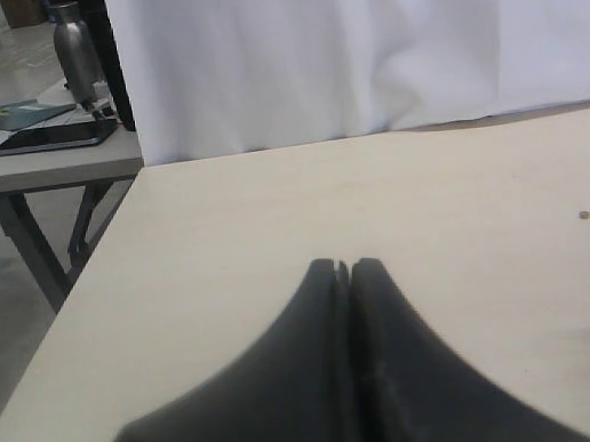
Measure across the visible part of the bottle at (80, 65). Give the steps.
Real span ≈ 16.6 cm
Opposite edges: (59, 4), (93, 101)
Span in pixels = √((93 − 59)² + (101 − 4)²) = 103 px
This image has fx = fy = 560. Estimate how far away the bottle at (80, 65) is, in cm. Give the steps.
Distance = focal length × real span ÷ span in pixels = 560 × 16.6 ÷ 103 = 90.3 cm
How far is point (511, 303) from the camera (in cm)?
40.0
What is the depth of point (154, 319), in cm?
43.7
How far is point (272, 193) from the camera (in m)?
0.591
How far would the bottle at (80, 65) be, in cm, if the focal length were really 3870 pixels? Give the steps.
Distance = focal length × real span ÷ span in pixels = 3870 × 16.6 ÷ 103 = 623.7 cm
